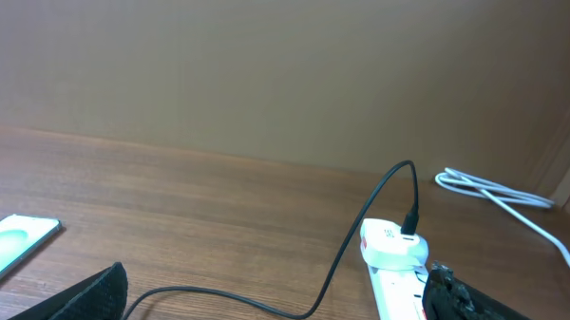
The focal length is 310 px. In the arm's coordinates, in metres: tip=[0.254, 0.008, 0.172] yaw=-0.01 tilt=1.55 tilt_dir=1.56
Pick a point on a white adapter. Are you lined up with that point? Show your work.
White adapter: pixel (393, 244)
Where the gripper would land if it went straight down: below the image
Error right in the image ≈ 0.143 m
Error up in the image ≈ 0.198 m
Image right, in the arm's axes = (cos(yaw), sin(yaw)) = (cos(-0.01), sin(-0.01)) = (1.000, -0.010)
Image up, in the arm's axes = (-sin(yaw), cos(yaw)) = (0.010, 1.000)
Move = error right × image right + error up × image up = 0.143 × (1.000, -0.010) + 0.198 × (0.010, 1.000) = (0.145, 0.197) m
New position = tip + move = (0.254, 0.008) + (0.145, 0.197) = (0.399, 0.205) m
Length of the move = √(0.145² + 0.197²) = 0.245 m
Lined up (within 0.02 m)? 0.245 ≥ 0.02, so no
